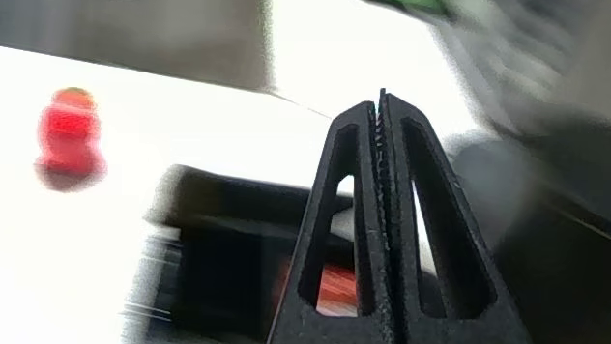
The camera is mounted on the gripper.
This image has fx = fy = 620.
**Question:** Give the depth of point (561, 249) relative to the camera. Use a full sentence.
**Answer:** Along the camera's viewing axis, point (561, 249) is 317 mm out.

**Question:** What depth does the camera see point (71, 185) at? Use a full sentence.
**Answer:** The depth at point (71, 185) is 515 mm.

**Question:** Is point (425, 65) nearer the camera than point (259, 279), or is it the reverse? Use a full sentence.
**Answer:** Checking point (425, 65) against point (259, 279), the one with less depth is point (259, 279).

**Question:** Give me the depth of point (411, 6). Use a full sentence.
**Answer:** In this image, the depth of point (411, 6) is roughly 1073 mm.

**Question:** Point (560, 54) or point (591, 339), farther from camera? Use a full sentence.
**Answer:** Measured from the camera, the farther of point (560, 54) and point (591, 339) is point (560, 54).

**Question:** I'd like to know the distance between point (561, 249) and point (411, 6). Use a full sentence.
**Answer:** The estimated distance from point (411, 6) to point (561, 249) is 827 mm.

